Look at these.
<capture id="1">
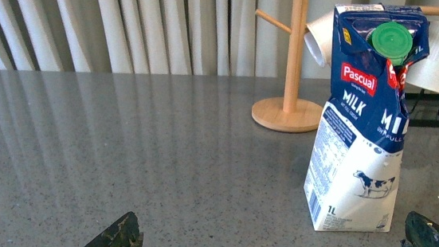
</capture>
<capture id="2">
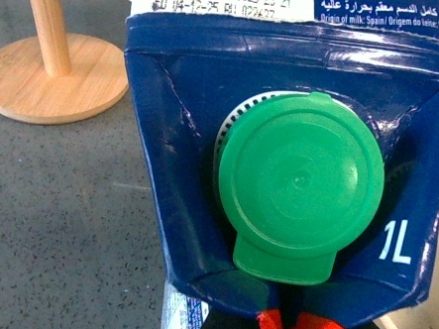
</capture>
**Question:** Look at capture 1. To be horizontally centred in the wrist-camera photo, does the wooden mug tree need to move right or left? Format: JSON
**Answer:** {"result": "left"}

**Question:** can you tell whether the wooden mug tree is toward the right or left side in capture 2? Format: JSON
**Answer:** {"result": "left"}

